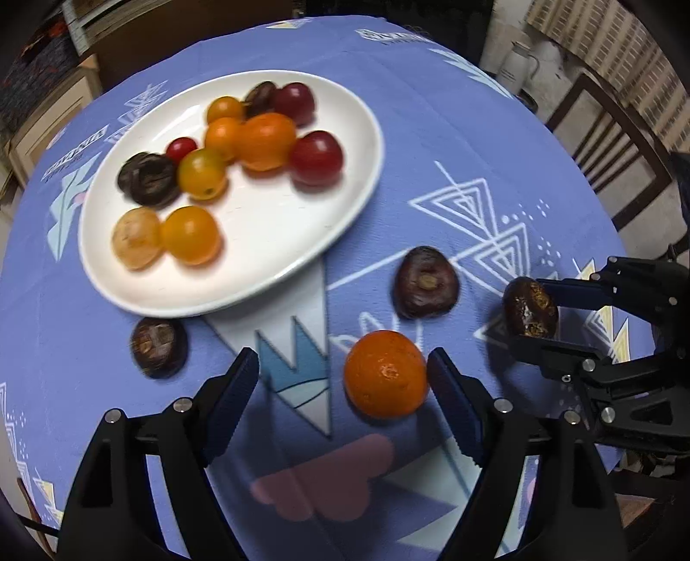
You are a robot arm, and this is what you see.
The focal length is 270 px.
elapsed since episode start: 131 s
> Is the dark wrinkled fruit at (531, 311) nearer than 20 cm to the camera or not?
Yes
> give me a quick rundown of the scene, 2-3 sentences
A table with a blue patterned cloth holds a white plate of small round items in orange, red, yellow and dark brown. A few more pieces sit on the cloth, with an orange one by the black gripper in front and a dark one at a second black gripper on the right. A wooden chair and a patterned curtain are visible in the background.
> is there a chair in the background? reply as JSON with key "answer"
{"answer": "yes"}
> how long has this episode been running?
131 s so far
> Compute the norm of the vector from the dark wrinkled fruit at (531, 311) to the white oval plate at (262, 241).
16.5 cm
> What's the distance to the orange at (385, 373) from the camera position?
11.0 cm
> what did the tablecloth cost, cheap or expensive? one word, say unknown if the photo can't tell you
Unknown
